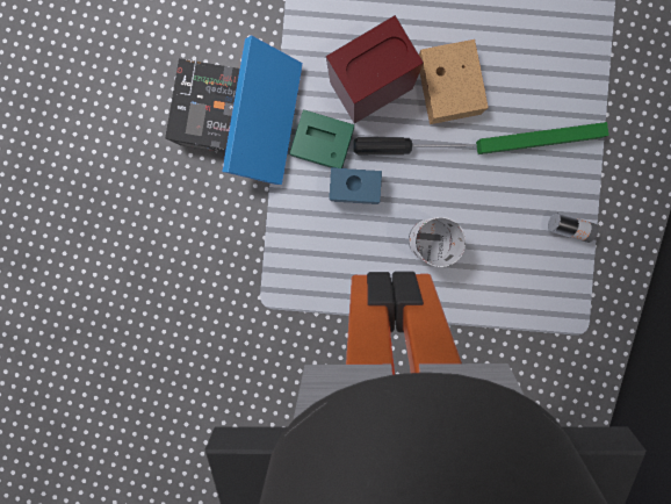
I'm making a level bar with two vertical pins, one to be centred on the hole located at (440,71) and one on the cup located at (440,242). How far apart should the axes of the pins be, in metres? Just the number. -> 0.213
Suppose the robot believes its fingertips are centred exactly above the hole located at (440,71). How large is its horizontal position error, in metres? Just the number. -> 0.239
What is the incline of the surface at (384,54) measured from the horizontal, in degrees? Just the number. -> 0
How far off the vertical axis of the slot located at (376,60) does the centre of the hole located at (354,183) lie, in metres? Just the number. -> 0.135
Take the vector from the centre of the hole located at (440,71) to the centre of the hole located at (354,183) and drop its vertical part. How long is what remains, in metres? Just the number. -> 0.179
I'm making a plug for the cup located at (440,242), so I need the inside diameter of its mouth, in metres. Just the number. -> 0.056
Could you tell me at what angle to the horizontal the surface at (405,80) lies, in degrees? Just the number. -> 90
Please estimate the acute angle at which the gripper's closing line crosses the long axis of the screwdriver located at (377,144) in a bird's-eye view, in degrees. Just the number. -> 1
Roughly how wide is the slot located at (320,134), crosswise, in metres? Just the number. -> 0.012
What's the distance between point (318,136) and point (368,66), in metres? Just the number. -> 0.110
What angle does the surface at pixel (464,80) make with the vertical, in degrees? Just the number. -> 90
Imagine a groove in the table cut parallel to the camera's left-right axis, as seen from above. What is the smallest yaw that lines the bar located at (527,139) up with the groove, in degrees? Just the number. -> 8
